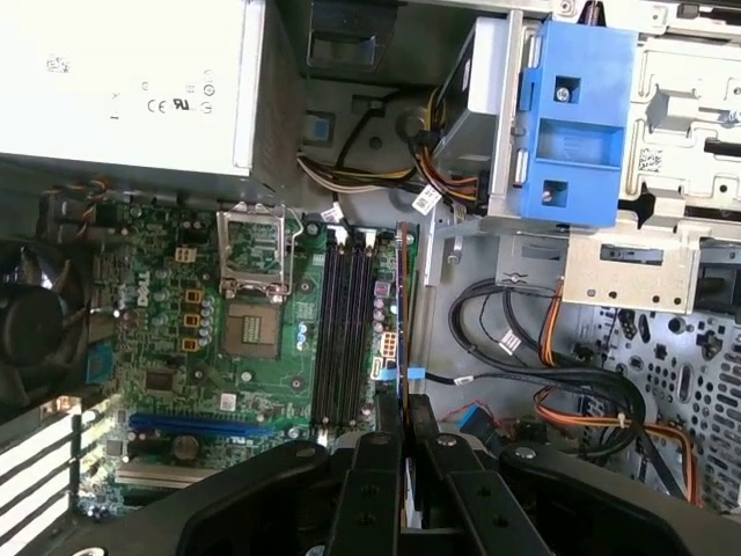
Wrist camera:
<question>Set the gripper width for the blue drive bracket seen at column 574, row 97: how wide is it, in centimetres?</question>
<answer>I'd put it at 4.2 cm.</answer>
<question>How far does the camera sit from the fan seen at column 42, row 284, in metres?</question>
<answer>0.251 m from the camera.</answer>
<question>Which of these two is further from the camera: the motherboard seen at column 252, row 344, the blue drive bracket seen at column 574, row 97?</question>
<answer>The motherboard, it's more distant.</answer>
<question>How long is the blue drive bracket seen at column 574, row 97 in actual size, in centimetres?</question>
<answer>Approximately 8.1 cm.</answer>
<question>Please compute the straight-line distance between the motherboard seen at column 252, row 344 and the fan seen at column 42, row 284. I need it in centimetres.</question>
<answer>Estimated: 14.2 cm.</answer>
